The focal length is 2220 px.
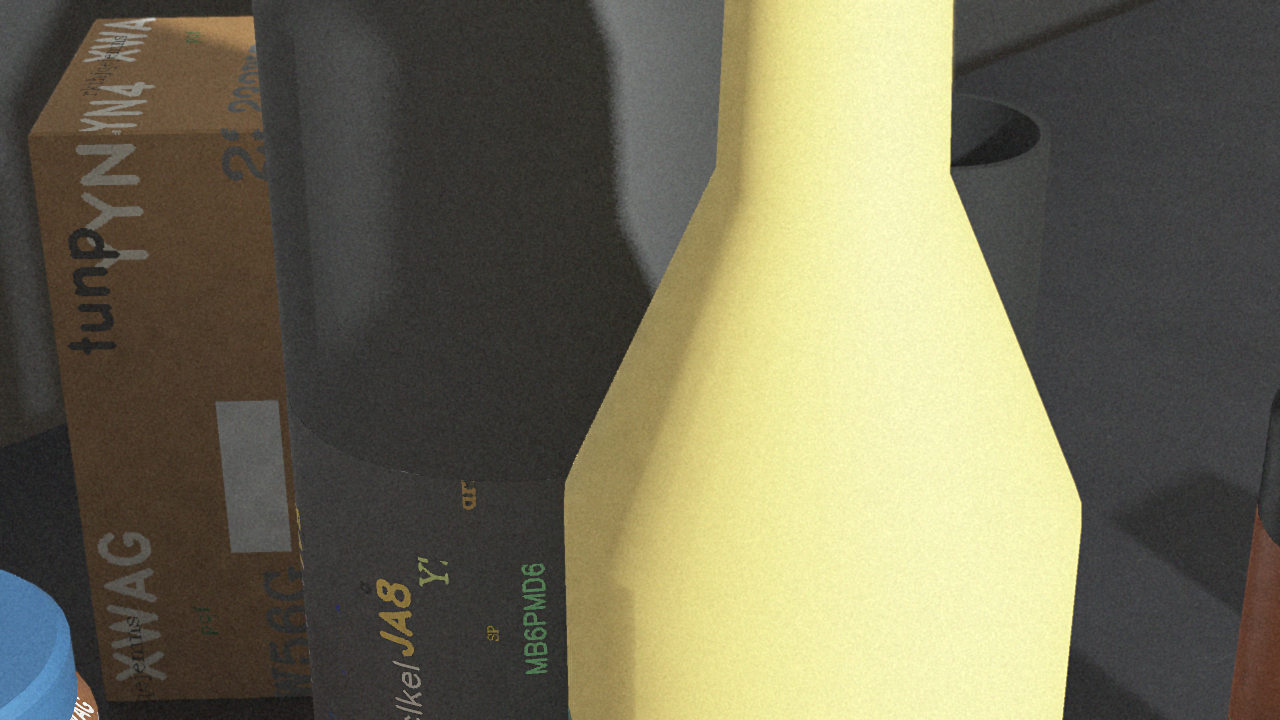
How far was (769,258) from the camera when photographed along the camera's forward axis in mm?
294

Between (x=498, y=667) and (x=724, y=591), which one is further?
(x=498, y=667)

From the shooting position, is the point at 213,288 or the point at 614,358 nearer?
the point at 614,358

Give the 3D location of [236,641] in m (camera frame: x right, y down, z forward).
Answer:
(-0.107, 0.075, 0.590)

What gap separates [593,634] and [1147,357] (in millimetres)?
496

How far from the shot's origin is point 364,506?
405 mm

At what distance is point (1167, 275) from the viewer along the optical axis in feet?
2.750

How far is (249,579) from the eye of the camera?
0.582 meters

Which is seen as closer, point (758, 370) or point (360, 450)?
point (758, 370)

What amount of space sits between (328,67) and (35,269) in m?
0.591

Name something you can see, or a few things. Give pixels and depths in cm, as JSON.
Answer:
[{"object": "box", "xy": [173, 359], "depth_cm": 55.2}]

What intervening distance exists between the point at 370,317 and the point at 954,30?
989 millimetres

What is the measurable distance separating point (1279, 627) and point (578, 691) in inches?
7.31

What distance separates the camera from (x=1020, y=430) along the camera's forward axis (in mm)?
306

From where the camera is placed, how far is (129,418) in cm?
55.9

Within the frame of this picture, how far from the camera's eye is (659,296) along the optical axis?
312 mm

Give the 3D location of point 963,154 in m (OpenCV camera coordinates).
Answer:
(0.103, -0.065, 0.705)

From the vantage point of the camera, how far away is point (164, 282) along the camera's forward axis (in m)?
0.542
